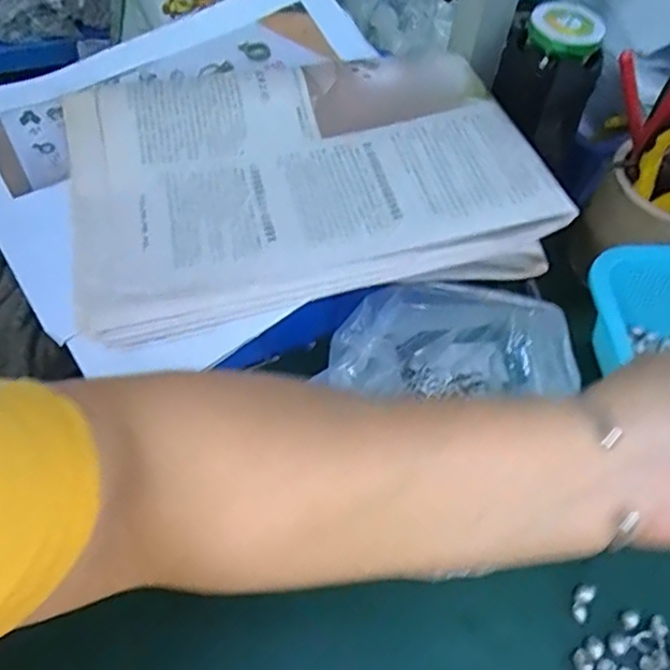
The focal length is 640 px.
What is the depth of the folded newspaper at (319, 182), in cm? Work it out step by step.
Endpoints: (73, 300), (571, 201)
True span ≈ 32.2 cm
Span in the image = √((571 − 73)² + (300 − 201)²) = 508 px
Depth = focal length × true span ÷ span in the image = 640 × 32.2 ÷ 508 = 40.6 cm
